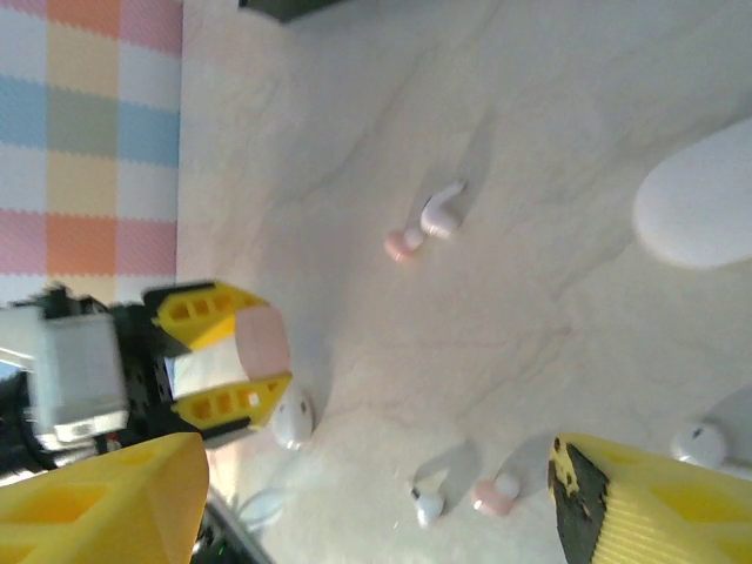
(1) How far apart are the fingertips and the white charging case near (705, 212) (centimetres)? Digits only.
Solution: 13.2
